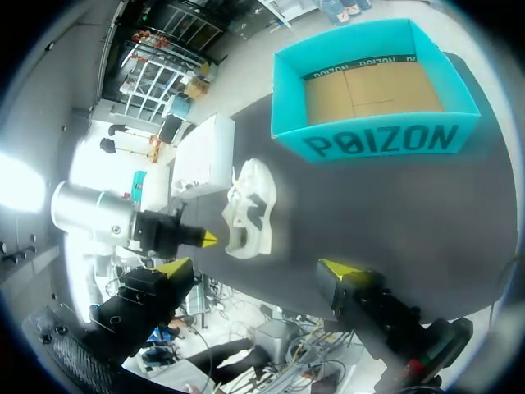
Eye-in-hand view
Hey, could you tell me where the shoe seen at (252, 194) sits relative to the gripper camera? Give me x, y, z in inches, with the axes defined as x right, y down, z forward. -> (-0.5, -0.3, 18.3)
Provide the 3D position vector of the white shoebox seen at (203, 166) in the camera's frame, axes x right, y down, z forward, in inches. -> (-7.8, -4.5, 23.8)
